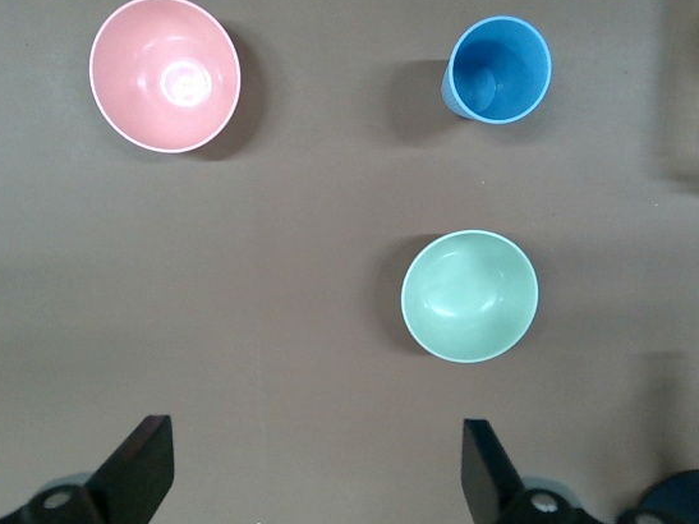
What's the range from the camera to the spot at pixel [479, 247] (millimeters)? 513mm
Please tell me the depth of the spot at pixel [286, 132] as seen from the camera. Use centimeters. 50.5cm
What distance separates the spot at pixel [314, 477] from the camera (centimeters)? 59.1cm
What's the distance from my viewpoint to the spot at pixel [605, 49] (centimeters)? 48.8cm
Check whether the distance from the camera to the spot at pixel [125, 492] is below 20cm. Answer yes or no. yes
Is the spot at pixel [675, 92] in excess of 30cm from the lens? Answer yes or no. yes
